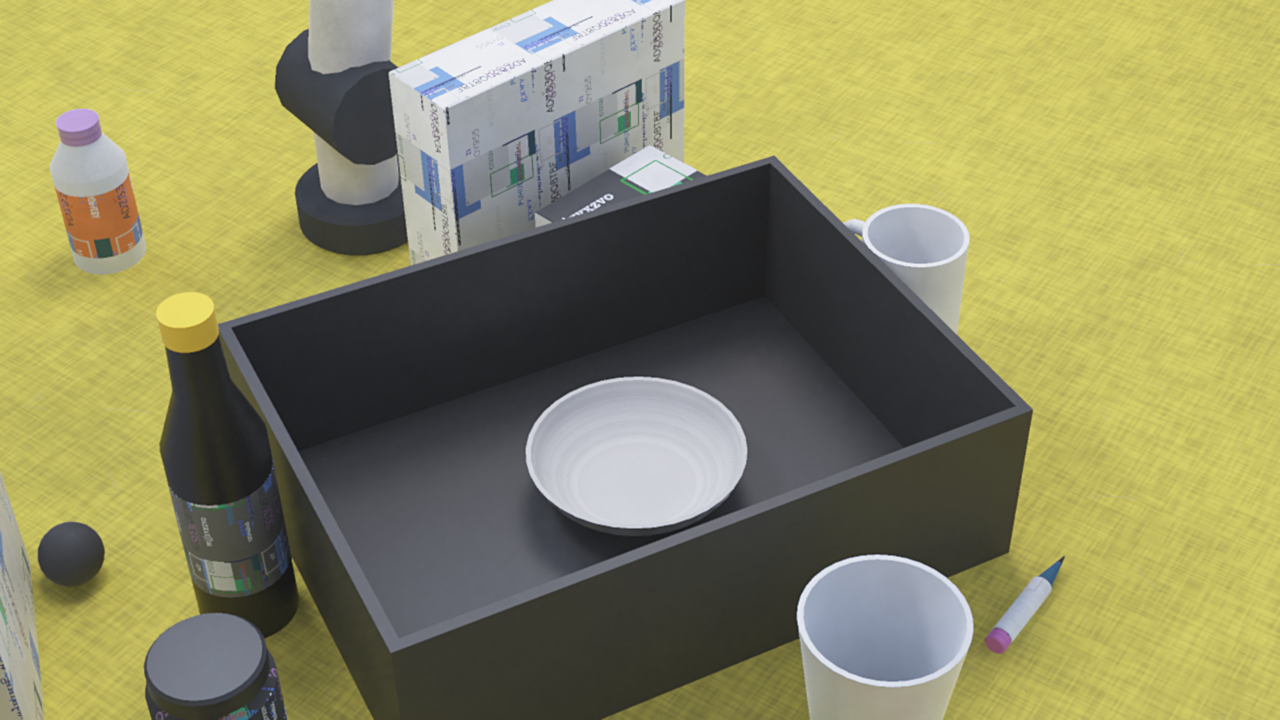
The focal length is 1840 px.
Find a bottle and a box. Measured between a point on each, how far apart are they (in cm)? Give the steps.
Bottle: pixel (222, 477), depth ≈ 101.3 cm
Box: pixel (533, 115), depth ≈ 129.1 cm
Offset across the image ≈ 28.3 cm
Depth offset = 129.1 - 101.3 = 27.8 cm
Straight-line distance = √(offset across the image² + depth offset²) = √(28.3² + 27.8²) = 39.7 cm
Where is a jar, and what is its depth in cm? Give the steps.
Location: (212, 672)
Opposite edges: (144, 666), (275, 666)
Size in pixels = 275 - 144 = 131 px
Real size ≈ 6.5 cm
Distance = focal length × real size / size in pixels = 1840 × 6.5 / 131 = 91.3 cm
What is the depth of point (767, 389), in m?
1.265
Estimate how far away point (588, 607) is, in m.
0.988
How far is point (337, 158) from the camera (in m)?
1.359
